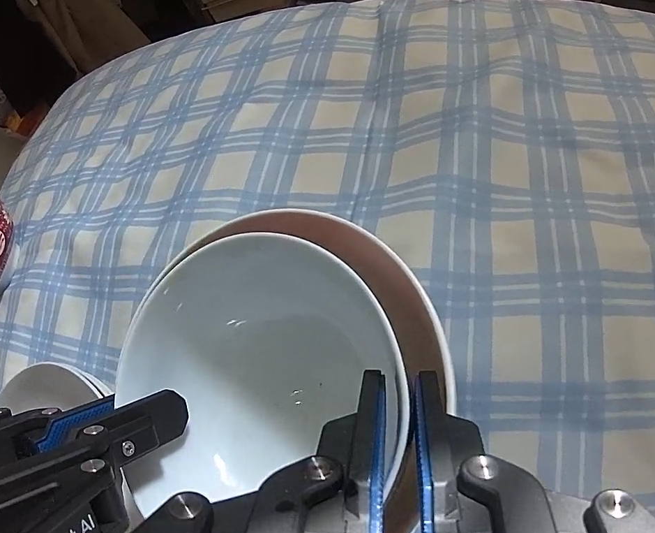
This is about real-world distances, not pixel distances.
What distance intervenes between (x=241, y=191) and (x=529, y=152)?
16.1cm

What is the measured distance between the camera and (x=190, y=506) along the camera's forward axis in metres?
0.07

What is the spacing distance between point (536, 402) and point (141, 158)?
0.31 m

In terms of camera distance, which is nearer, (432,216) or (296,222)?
(296,222)

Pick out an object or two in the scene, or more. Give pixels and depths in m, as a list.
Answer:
- beige plate (407, 279): 0.118 m
- bowl (260, 348): 0.157 m

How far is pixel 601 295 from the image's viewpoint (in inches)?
6.20

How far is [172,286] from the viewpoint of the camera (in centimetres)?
15.0

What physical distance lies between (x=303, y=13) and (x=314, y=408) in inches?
13.40

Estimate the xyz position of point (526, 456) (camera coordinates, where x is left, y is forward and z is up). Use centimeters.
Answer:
(-7.6, 14.4, -7.5)

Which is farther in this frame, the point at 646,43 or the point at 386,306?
the point at 646,43

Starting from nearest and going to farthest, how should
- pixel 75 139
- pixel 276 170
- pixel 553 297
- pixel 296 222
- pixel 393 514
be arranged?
pixel 393 514 < pixel 296 222 < pixel 553 297 < pixel 276 170 < pixel 75 139

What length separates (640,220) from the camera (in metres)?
0.17

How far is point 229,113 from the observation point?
28.5 cm

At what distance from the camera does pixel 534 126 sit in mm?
207

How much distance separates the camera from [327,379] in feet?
0.48

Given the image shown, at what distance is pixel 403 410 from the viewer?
10.1 centimetres

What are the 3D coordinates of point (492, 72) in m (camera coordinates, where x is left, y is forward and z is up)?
(-0.095, 0.228, 0.118)

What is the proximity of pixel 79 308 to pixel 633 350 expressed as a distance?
31.7 centimetres
